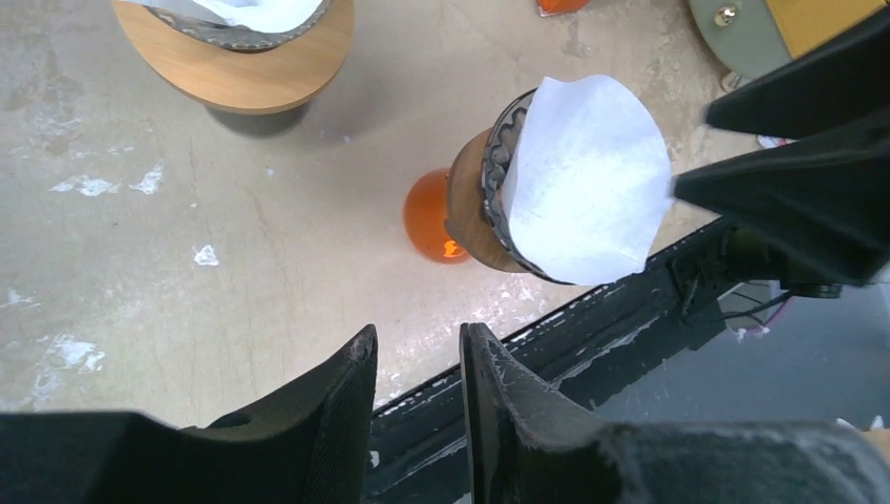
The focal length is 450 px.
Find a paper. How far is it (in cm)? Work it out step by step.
Position in the image: (585, 191)
Edges: (558, 279), (623, 87)
Apparent size = √((623 - 558)² + (279 - 87)²) = 203 px
Real size ≈ 10.0 cm
Depth = focal length · real size / apparent size = 450 · 10.0 / 203 = 22.2 cm
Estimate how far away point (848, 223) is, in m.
0.17
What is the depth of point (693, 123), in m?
0.54
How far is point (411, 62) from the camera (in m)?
0.42
